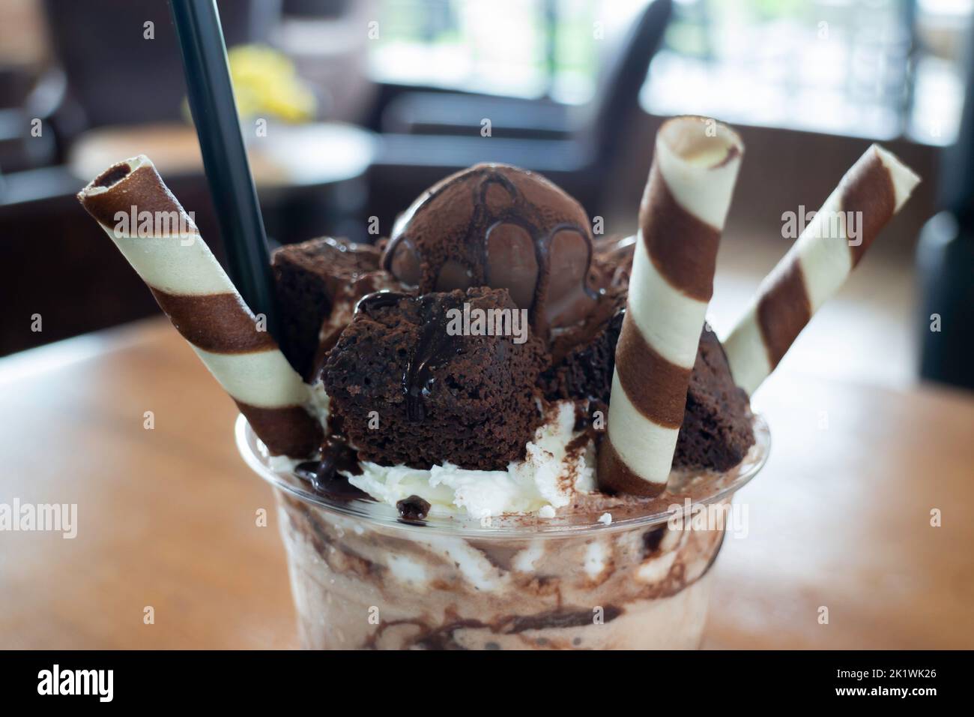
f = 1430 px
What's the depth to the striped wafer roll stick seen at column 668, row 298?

9.4 inches

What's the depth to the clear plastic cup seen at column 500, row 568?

10.2 inches

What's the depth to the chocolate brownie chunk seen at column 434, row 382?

10.0 inches

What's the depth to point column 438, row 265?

11.2 inches

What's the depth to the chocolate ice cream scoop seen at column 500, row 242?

11.1 inches

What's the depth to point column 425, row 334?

10.2 inches

